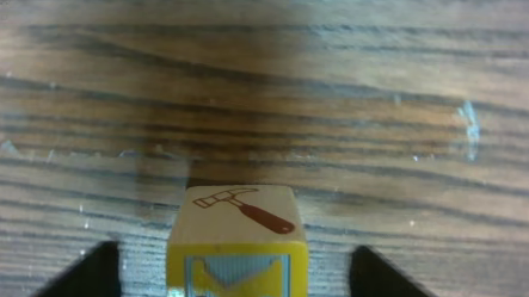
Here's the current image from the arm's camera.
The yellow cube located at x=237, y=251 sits 0.7 in from the gripper's fingertips.
